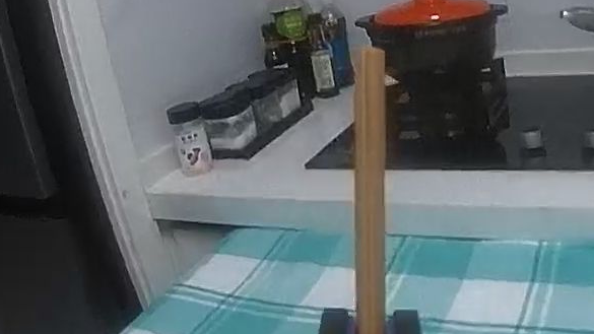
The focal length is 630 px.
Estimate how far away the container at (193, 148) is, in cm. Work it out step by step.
Actual size ≈ 11.3 cm
Opposite edges: (182, 104), (198, 173)
Apparent size = √((198 - 182)² + (173 - 104)²) = 71 px
Depth = focal length · actual size / apparent size = 630 · 11.3 / 71 = 100.3 cm
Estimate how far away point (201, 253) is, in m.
0.982
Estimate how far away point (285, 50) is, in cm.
123.7
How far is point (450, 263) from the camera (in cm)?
72.1
